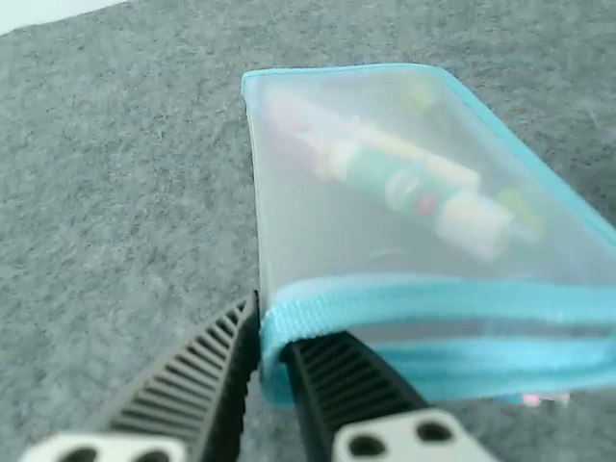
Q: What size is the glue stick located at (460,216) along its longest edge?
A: roughly 9.6cm
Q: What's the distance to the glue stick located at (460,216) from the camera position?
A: roughly 19.9cm
